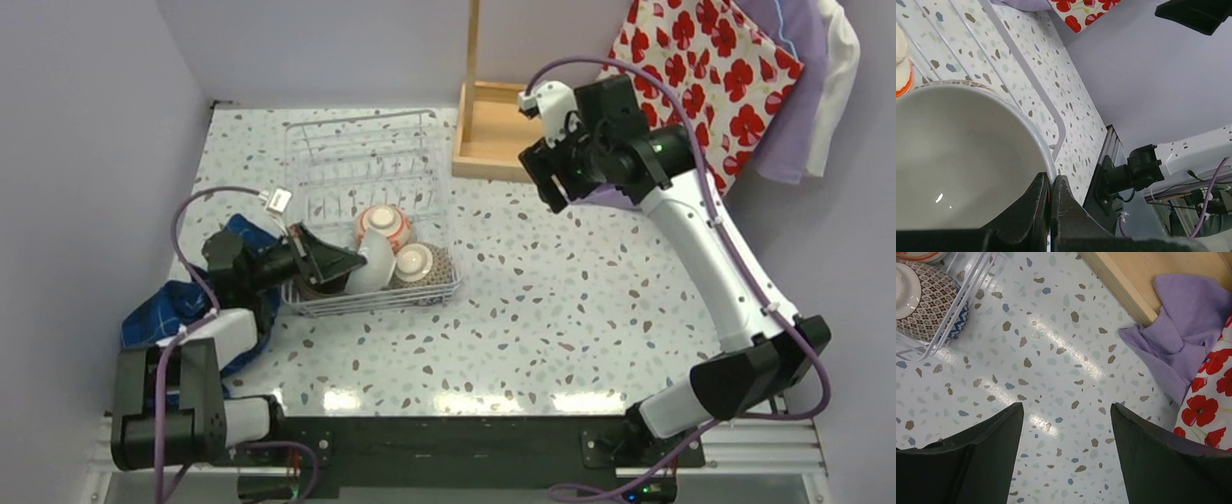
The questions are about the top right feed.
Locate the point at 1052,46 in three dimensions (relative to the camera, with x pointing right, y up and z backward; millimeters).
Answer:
(-32, 217, -714)

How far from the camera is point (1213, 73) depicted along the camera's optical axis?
0.769 metres

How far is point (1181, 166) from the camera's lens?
1.838 ft

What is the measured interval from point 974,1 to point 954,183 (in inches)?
15.93

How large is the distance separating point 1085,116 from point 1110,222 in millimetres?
294

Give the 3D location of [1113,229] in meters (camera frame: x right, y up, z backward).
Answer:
(0.116, -0.244, -0.593)

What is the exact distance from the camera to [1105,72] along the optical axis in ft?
2.796

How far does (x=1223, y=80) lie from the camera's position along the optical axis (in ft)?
2.523

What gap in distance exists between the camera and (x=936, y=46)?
1.117 feet

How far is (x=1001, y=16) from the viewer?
529 millimetres

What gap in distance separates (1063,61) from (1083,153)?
0.914ft

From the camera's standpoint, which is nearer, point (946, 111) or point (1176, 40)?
point (946, 111)

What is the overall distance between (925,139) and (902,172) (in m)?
0.022

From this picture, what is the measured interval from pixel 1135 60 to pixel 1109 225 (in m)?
0.509

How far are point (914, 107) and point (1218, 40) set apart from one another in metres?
0.826

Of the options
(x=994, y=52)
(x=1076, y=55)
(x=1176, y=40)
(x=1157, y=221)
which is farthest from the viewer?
(x=1157, y=221)

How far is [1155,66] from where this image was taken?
0.807 meters

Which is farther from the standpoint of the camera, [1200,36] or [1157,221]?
[1157,221]

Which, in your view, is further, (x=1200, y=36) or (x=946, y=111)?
(x=1200, y=36)

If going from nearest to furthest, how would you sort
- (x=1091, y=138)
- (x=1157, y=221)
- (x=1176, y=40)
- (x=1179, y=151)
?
(x=1179, y=151), (x=1091, y=138), (x=1176, y=40), (x=1157, y=221)

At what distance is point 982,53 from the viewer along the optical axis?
0.422 metres

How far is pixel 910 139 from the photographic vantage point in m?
0.146

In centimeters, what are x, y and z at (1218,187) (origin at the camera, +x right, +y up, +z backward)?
(59.2, -23.4, -95.8)
